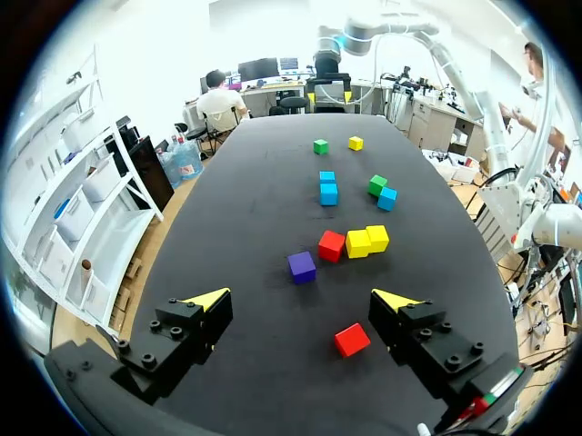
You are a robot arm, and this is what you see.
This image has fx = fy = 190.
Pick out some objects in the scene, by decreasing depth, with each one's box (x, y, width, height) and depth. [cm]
computer monitor: [279, 57, 19, 13]; 211.5 cm
computer monitor: [238, 58, 41, 24]; 211.4 cm
black office chair: [279, 96, 30, 18]; 184.2 cm
yellow cube: [348, 136, 15, 15]; 49.9 cm
green cube: [314, 139, 14, 15]; 48.7 cm
blue cube: [319, 171, 17, 12]; 37.7 cm
green cube: [368, 174, 20, 23]; 35.7 cm
blue cube: [320, 183, 18, 23]; 34.4 cm
blue cube: [377, 187, 20, 25]; 32.7 cm
yellow cube: [366, 225, 23, 28]; 26.9 cm
yellow cube: [346, 230, 25, 29]; 26.5 cm
red cube: [318, 231, 28, 32]; 26.3 cm
purple cube: [287, 252, 29, 32]; 24.5 cm
red cube: [335, 322, 35, 35]; 17.6 cm

